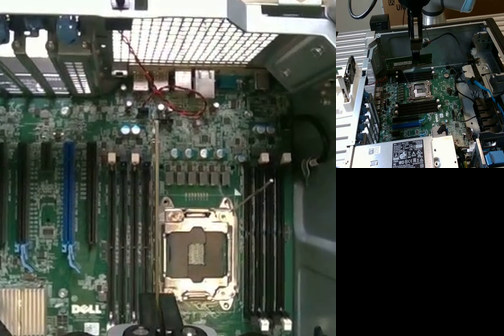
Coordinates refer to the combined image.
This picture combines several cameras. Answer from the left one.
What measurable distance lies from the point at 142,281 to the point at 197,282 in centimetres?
4.9

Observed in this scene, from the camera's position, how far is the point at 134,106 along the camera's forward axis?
328mm

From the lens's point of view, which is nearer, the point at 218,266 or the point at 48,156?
the point at 48,156

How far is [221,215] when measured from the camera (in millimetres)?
332

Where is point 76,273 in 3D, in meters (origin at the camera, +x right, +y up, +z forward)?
(-0.084, -0.096, 0.314)

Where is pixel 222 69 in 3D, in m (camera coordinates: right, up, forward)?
(0.047, 0.085, 0.313)

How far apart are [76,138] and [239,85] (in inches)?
6.34

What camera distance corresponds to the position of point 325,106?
0.296 meters

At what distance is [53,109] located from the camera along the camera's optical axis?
0.318 meters

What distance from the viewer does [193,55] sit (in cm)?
28.1

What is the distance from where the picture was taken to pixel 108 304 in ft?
1.032

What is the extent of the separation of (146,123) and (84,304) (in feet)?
0.574

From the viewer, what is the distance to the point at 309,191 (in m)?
0.327

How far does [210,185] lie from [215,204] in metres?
0.018

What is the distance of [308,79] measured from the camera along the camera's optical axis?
0.868ft

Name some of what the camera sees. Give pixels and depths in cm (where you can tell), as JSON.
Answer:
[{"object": "ram", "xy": [156, 212]}, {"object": "socket", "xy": [197, 253], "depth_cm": 32.9}]

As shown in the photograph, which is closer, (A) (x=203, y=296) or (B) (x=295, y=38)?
(B) (x=295, y=38)
